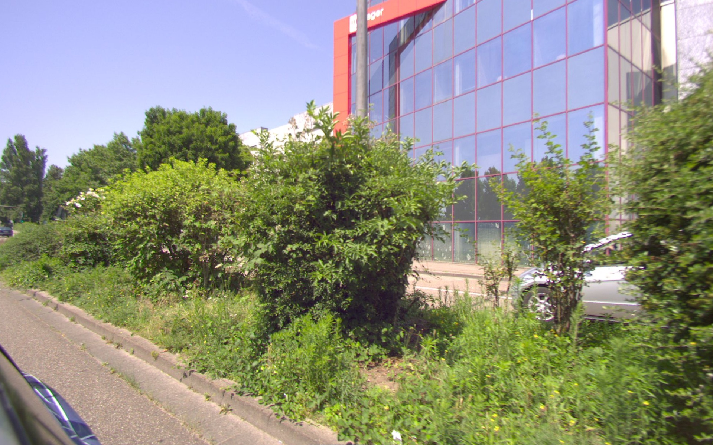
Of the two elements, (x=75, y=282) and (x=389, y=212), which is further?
(x=75, y=282)

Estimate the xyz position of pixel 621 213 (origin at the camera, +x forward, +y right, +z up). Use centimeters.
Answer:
(303, 221, 6)

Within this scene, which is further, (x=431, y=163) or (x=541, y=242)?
(x=541, y=242)

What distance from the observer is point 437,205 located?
11.0 feet

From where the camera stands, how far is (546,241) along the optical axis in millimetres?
3442

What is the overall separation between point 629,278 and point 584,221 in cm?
111

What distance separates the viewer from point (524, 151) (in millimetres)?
3205

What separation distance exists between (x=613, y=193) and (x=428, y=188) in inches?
61.0

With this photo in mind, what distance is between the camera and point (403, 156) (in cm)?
317

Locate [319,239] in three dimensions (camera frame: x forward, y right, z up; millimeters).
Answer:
(3428, -289, -159)

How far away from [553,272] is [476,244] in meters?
0.70

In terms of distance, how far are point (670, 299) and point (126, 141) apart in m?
57.1

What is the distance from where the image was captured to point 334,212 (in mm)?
3415

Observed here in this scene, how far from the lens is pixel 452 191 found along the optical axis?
295 cm

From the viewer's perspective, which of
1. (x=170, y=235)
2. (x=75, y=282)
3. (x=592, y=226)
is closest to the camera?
(x=592, y=226)

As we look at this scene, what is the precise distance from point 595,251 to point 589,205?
0.39 meters

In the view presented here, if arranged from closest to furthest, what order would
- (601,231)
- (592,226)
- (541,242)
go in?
(601,231) → (592,226) → (541,242)

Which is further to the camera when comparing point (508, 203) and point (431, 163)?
point (508, 203)

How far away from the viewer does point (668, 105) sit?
2.35 metres

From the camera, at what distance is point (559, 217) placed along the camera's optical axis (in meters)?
3.37

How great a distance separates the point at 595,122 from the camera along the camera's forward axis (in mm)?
2886

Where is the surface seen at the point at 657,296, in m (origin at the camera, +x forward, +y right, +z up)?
(2.17, 1.80, -0.43)

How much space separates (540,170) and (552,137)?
34 centimetres
